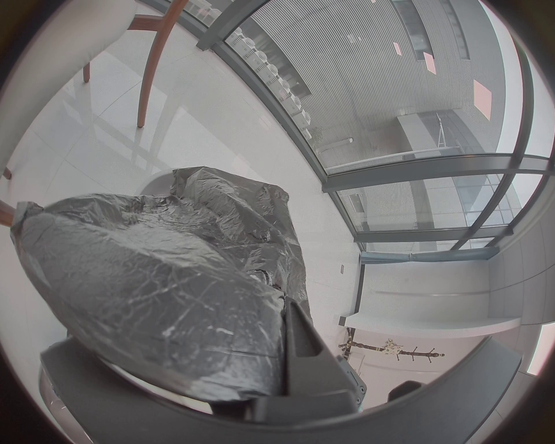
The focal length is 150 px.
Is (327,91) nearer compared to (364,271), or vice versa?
(327,91)

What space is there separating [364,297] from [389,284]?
0.60 m

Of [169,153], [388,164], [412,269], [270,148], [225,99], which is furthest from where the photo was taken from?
[412,269]

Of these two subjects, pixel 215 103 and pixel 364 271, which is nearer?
pixel 215 103

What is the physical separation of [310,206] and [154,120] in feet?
3.41

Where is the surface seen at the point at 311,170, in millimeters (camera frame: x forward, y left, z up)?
(1163, -273, 419)

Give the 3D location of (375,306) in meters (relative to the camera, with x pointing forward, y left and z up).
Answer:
(2.534, -2.044, -1.777)

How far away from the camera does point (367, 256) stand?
2793mm

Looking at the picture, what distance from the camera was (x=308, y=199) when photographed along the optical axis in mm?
1097

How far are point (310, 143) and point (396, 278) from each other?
10.504 ft

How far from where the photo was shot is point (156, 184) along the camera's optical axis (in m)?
0.38

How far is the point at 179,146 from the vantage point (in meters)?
0.42

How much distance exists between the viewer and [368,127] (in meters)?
0.86

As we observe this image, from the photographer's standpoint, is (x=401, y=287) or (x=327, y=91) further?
(x=401, y=287)

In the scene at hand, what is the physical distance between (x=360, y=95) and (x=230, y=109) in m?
0.79

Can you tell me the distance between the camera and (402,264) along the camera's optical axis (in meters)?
2.51

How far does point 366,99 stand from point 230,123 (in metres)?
0.85

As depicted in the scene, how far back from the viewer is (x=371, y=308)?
2.57m

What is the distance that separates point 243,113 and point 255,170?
0.31m

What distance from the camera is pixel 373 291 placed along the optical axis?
8.785ft

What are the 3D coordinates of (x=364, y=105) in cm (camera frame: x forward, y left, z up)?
(73.0, -55.9, 75.3)

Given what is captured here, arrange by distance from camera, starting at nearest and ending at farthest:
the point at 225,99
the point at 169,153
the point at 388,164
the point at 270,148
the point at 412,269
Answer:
1. the point at 169,153
2. the point at 225,99
3. the point at 270,148
4. the point at 388,164
5. the point at 412,269

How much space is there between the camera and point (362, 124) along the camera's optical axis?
2.793 feet
